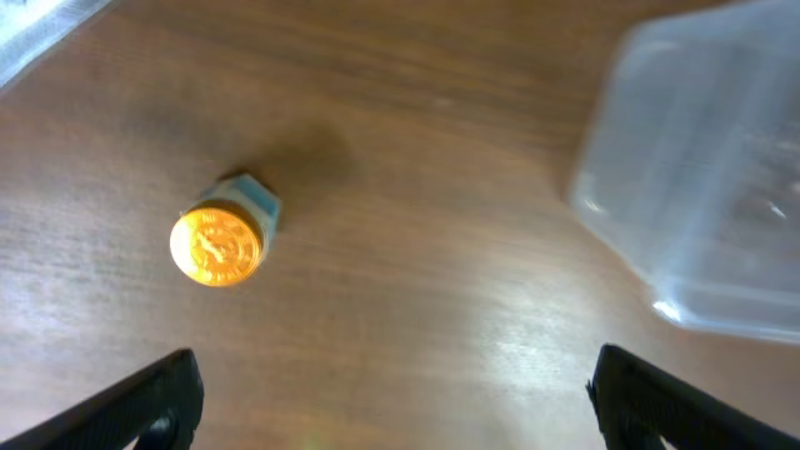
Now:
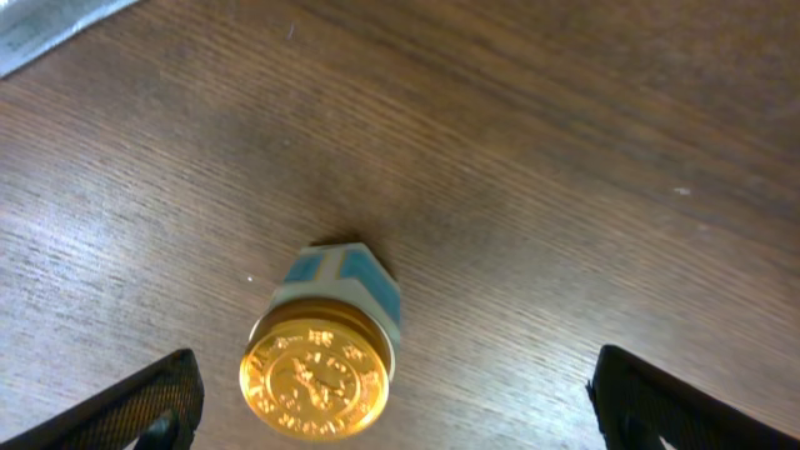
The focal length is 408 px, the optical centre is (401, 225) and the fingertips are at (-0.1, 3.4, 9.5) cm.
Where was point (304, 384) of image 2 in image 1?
[209, 249]
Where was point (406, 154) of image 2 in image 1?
[261, 111]
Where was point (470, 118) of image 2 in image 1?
[296, 80]
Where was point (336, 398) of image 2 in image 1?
[230, 255]
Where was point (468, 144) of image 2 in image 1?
[299, 97]
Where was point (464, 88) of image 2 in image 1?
[287, 62]
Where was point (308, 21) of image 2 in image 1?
[173, 38]
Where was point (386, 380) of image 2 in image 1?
[258, 243]
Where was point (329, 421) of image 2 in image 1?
[230, 271]
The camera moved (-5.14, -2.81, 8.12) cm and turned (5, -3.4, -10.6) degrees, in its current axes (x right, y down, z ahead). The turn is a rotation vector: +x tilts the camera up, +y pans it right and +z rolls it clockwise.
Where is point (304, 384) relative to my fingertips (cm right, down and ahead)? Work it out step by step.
In image 1: (209, 249)
Lens distortion: small
Without the rotation = (209, 249) rotated by (-5, 3.4, 10.6) degrees = (232, 251)
Parallax in y = 251 - 384 = -133 px
Pixels from centre = 251 - 225 = 26 px
Depth = (focal length * move down - pixels from centre * move ahead) / parallax = (408 * (-2.81) - 26 * 8.12) / (-133) = (-1146.48 - 211.12) / (-133) = -1357.6 / (-133) = 10.2 cm
Right of the camera = (x - centre x) * depth / focal length = (304 - 401) * 10.2 / 408 = -2.4 cm
Down from the camera = (y - centre y) * depth / focal length = (384 - 225) * 10.2 / 408 = 4.0 cm
Offset = (right, down, depth) - fingertips = (-2.4, 4.0, 10.2) - (-0.1, 3.4, 9.5) = (-2.3, 0.6, 0.7) cm
Between the fingers? maybe
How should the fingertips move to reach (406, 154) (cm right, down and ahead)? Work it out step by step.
In image 1: (261, 111)
Lens distortion: small
Without the rotation = (261, 111) rotated by (-5, 3.4, 10.6) degrees = (309, 129)
Parallax in x = 309 - 406 = -97 px
Pixels from centre = 309 - 401 = -92 px
Depth = (focal length * move right - pixels from centre * move ahead) / parallax = (408 * (-5.14) - (-92) * 8.12) / (-97) = (-2097.12 - (-747.04)) / (-97) = -1350.08 / (-97) = 13.9 cm
Right of the camera = (x - centre x) * depth / focal length = (406 - 401) * 13.9 / 408 = 0.2 cm
Down from the camera = (y - centre y) * depth / focal length = (154 - 225) * 13.9 / 408 = -2.4 cm
Offset = (right, down, depth) - fingertips = (0.2, -2.4, 13.9) - (-0.1, 3.4, 9.5) = (0.3, -5.8, 4.4) cm
Between the fingers? no
